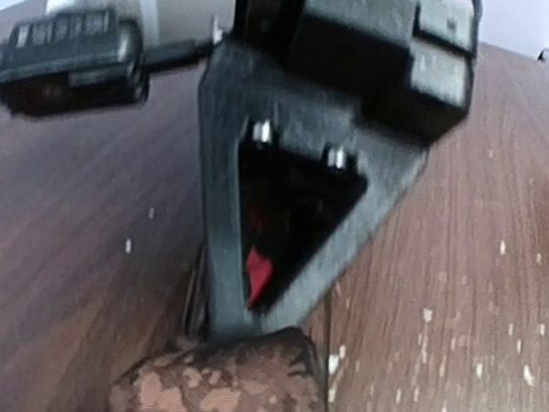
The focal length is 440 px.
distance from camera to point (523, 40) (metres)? Looks like 0.512 metres.
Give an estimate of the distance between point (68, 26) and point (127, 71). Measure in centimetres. It comes to 2.5 centimetres.
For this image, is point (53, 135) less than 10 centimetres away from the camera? No.
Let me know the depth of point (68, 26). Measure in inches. Looks like 4.7 inches.
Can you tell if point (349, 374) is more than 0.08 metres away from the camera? Yes.
